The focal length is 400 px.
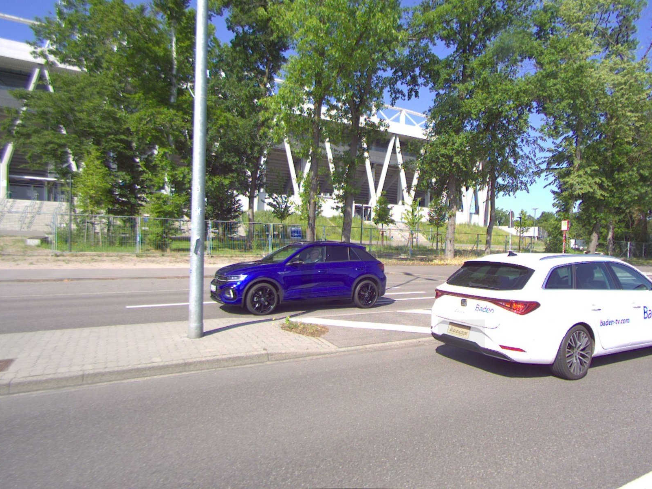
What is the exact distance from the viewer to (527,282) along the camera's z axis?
167 inches

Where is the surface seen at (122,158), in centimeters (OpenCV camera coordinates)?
(-1627, -661, 3342)

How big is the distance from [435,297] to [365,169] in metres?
74.9

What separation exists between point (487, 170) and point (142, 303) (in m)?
28.2

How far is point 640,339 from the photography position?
5316mm

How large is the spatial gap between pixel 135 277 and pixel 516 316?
13.3 meters

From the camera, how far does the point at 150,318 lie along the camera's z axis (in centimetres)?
785

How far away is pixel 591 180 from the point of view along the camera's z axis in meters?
31.8

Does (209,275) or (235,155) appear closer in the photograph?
(209,275)

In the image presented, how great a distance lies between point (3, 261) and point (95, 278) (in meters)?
5.26

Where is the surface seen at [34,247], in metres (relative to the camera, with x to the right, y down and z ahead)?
(-15.27, 0.13, 22.19)

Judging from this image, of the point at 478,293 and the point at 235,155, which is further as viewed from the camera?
the point at 235,155

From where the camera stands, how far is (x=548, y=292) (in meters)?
4.43

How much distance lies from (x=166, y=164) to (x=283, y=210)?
12717 millimetres

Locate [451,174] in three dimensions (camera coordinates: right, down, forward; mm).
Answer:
(8601, -4565, 26862)

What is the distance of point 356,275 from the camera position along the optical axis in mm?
9567

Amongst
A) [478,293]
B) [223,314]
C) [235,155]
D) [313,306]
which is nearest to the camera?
[478,293]

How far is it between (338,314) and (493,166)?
24.5 metres

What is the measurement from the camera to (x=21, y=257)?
1774cm

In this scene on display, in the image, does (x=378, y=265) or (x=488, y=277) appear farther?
(x=378, y=265)

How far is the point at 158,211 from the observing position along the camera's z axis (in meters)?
25.1

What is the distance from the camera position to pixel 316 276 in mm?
9052

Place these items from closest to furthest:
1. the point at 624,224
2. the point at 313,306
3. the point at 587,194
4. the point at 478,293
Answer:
the point at 478,293 < the point at 313,306 < the point at 587,194 < the point at 624,224
